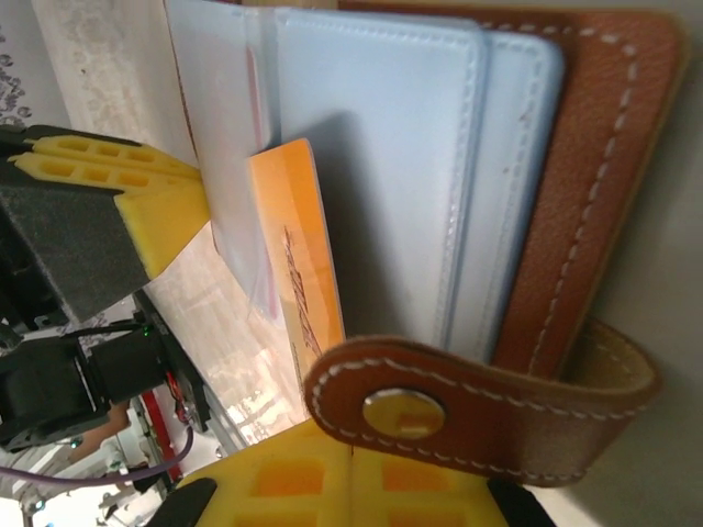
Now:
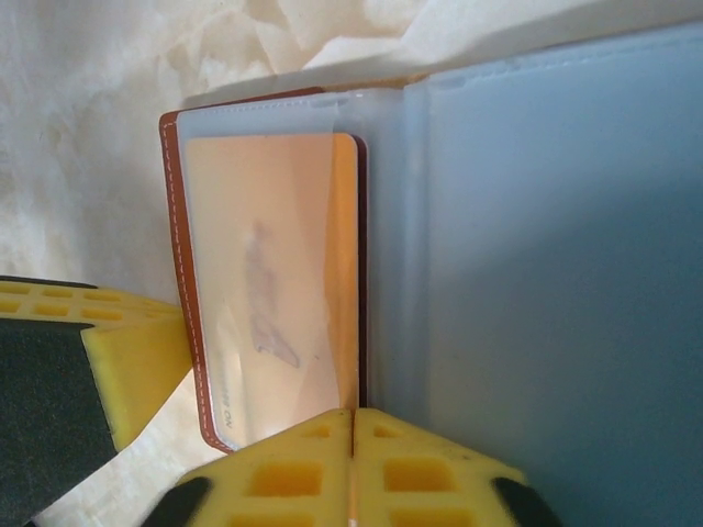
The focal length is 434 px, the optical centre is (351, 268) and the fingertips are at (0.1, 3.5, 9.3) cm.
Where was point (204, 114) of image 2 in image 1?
[180, 3]
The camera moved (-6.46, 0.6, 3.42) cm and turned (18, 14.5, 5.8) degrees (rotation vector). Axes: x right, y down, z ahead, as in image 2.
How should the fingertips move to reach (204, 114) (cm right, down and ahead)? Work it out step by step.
Same point in image 1: (180, 3)
Lens distortion: small
Corrected for the turn = (180, 3) rotated by (-18, -14.5, -5.8) degrees = (49, 165)
Shift in x = 49 - 204 = -155 px
Pixels from centre = 49 - 351 = -302 px
Depth = (focal length · move right - pixels from centre · move ahead) / shift = (434 · (-6.46) - (-302) · 3.42) / (-155) = (-2803.64 - (-1032.84)) / (-155) = -1770.8 / (-155) = 11.4 cm
Right of the camera = (x - centre x) · depth / focal length = (204 - 351) · 11.4 / 434 = -3.9 cm
Down from the camera = (y - centre y) · depth / focal length = (114 - 268) · 11.4 / 434 = -4.0 cm
From the fingertips = (right, down, depth) - fingertips = (-3.9, -4.0, 11.4) - (0.1, 3.5, 9.3) = (-4.0, -7.5, 2.1) cm
Between the fingers? no
